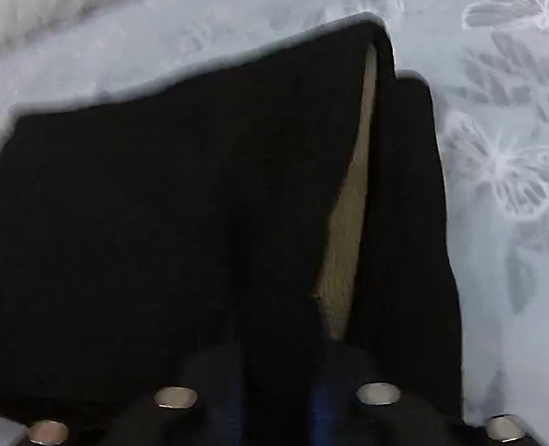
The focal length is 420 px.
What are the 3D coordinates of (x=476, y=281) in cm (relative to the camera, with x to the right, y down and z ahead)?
(8.0, 2.4, 15.1)

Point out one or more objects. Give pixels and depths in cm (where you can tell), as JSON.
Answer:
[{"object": "pants", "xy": [138, 231], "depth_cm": 17.5}, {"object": "pale inner strip", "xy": [347, 231]}]

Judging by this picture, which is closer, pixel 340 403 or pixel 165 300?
pixel 340 403

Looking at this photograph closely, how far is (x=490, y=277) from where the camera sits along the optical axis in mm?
150

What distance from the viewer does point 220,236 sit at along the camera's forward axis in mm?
158

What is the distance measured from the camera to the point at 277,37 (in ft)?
1.057

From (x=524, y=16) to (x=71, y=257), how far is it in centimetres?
34.6

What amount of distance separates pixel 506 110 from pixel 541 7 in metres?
0.152

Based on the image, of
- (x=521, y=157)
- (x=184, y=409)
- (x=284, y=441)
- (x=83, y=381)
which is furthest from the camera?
(x=521, y=157)

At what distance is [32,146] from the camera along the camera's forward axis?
0.248 meters

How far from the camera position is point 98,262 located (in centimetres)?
17.2

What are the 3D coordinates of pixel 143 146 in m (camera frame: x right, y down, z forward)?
(-0.067, -0.039, 0.203)

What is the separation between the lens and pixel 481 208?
170mm

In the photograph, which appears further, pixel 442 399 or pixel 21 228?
pixel 21 228

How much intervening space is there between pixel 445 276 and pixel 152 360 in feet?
0.361

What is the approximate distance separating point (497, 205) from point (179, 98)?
16.7cm

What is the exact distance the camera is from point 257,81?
0.193 metres

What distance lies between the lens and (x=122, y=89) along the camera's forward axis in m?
0.357
